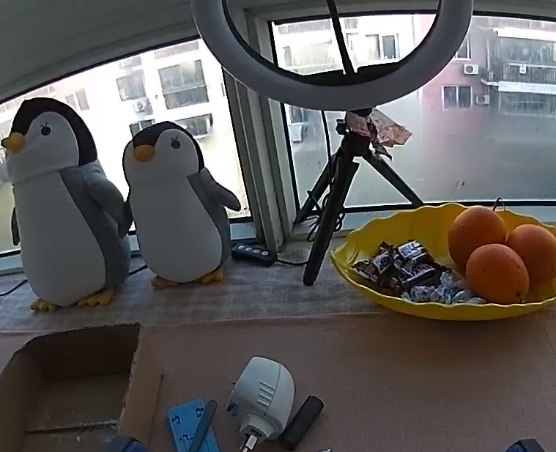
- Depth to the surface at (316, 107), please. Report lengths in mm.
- About 470 mm.
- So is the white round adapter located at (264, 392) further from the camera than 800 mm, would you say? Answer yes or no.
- No.
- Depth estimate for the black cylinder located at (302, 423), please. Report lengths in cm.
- Roughly 35.7 cm from the viewpoint.
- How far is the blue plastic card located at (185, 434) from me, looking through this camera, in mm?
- Estimated at 374 mm.
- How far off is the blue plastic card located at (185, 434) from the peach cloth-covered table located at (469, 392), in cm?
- Best guess: 26.4 cm.
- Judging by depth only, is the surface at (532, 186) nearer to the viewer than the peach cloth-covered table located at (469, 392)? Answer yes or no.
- No.
